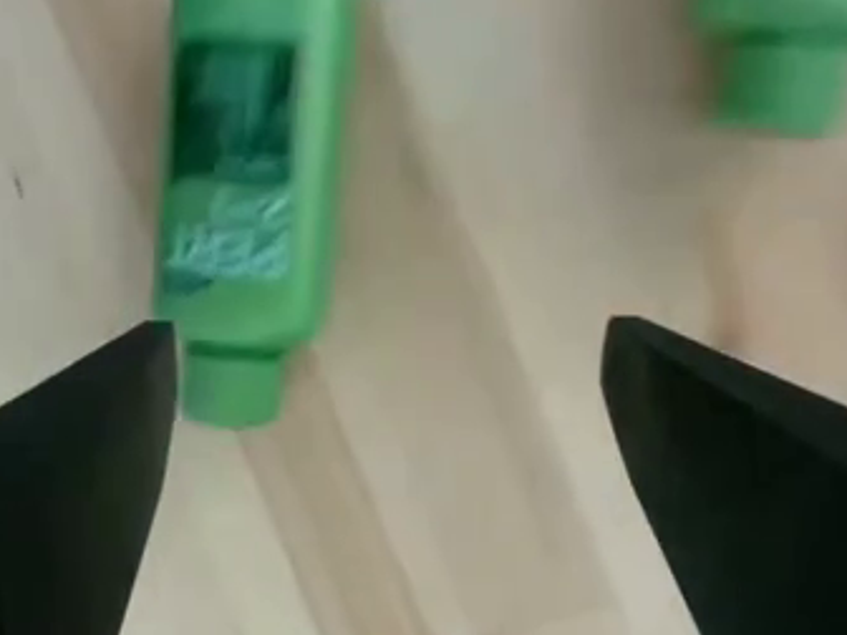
- Still short of the green bottle at [265, 3] after the jaws advance 10 cm straight ahead?
[a] Yes
[b] No
- [b]
- Looking at the gripper, is the green bottle at [265, 3] off to its left or its right?
[a] left
[b] right
- [a]
